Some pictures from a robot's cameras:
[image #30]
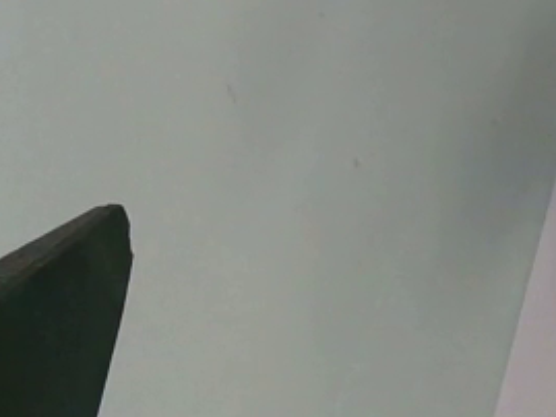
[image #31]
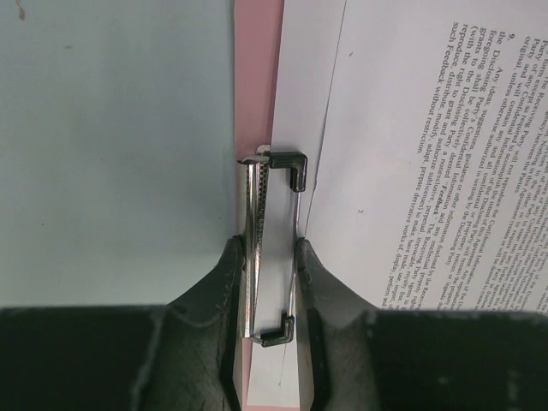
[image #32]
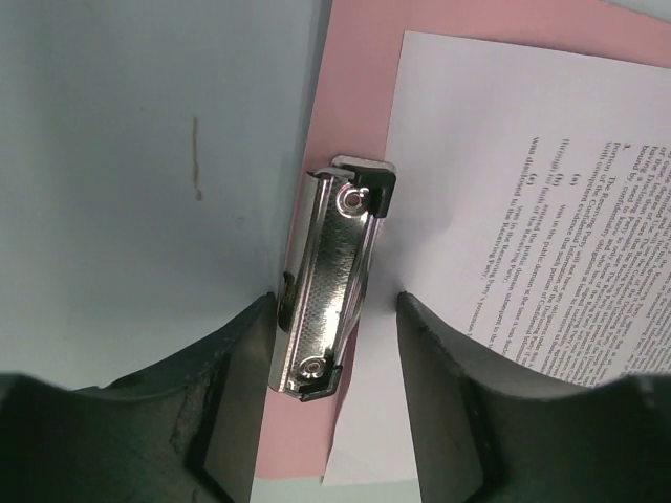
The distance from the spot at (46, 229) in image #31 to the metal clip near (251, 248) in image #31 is 8 cm.
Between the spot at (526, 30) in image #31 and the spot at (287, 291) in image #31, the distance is 15 cm.
